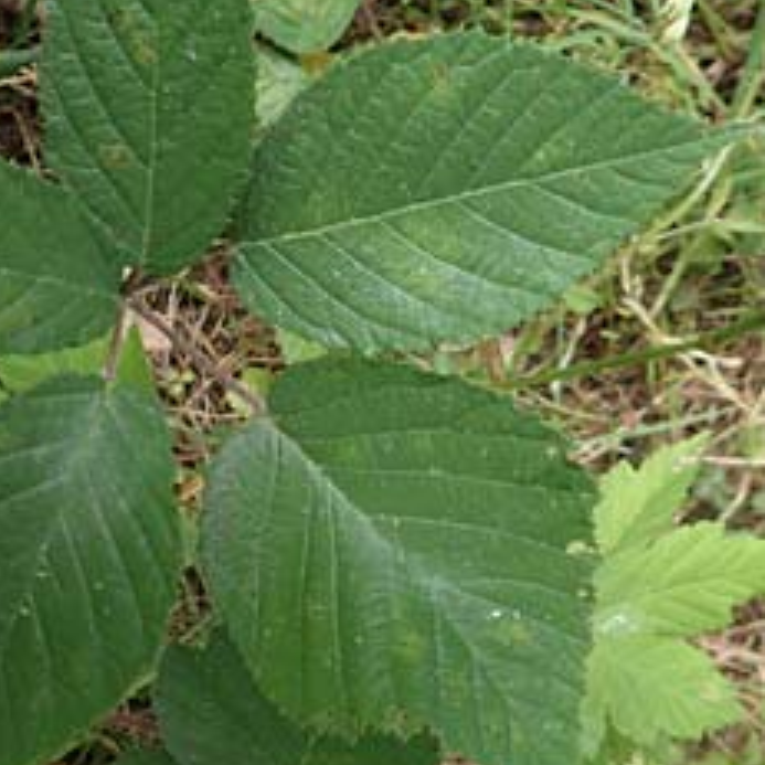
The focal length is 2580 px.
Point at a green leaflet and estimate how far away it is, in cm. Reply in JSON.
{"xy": [448, 190], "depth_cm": 43.1}
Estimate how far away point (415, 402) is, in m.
0.433
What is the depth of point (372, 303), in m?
0.431
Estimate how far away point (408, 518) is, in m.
0.431
